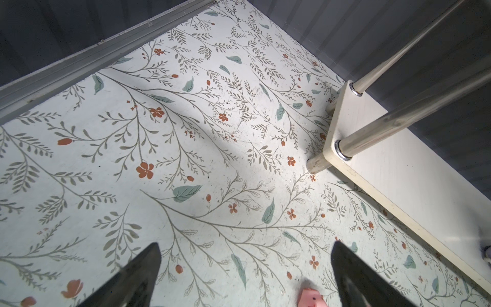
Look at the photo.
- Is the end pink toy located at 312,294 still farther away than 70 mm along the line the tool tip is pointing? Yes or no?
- No
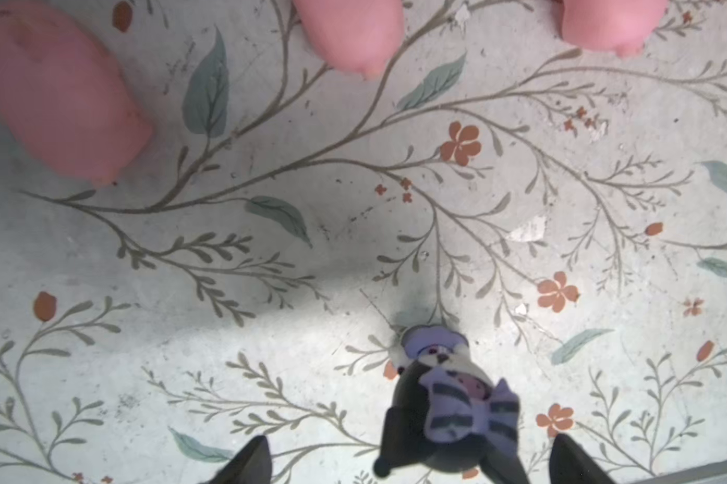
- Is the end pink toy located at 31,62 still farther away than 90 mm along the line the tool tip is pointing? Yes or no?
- No
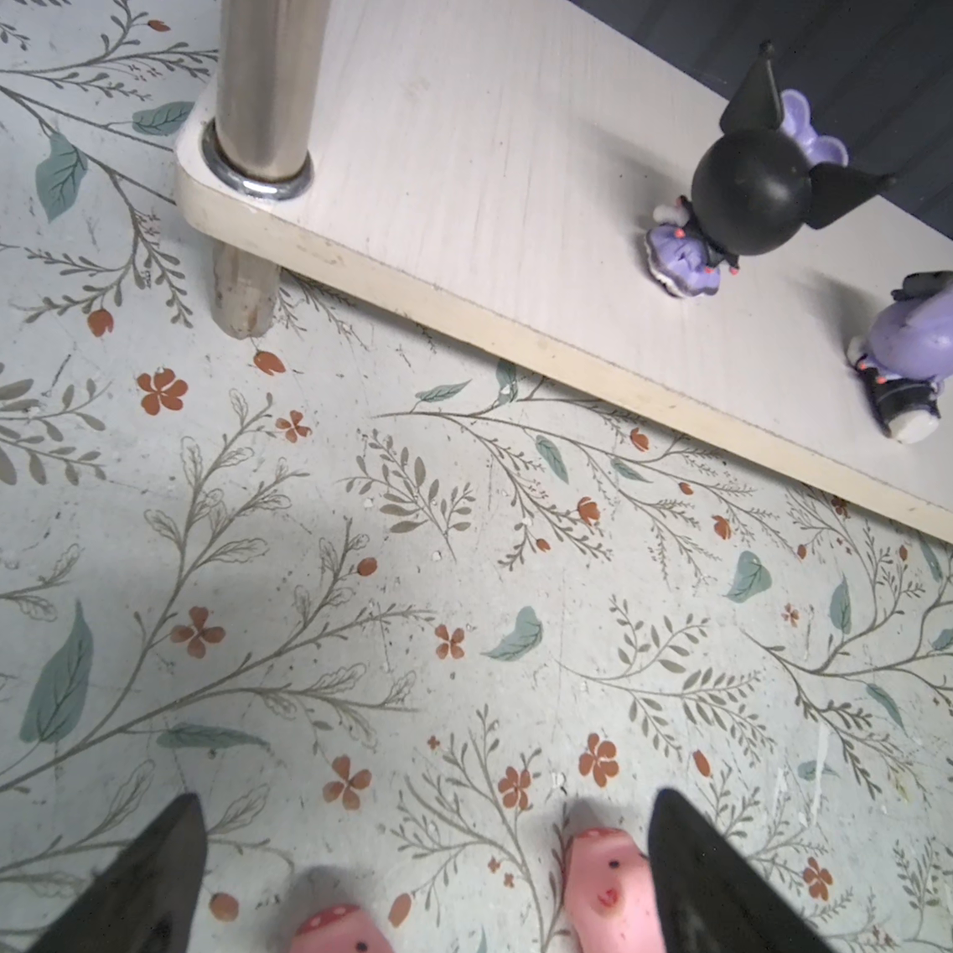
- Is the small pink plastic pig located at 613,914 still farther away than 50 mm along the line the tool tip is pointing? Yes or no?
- No
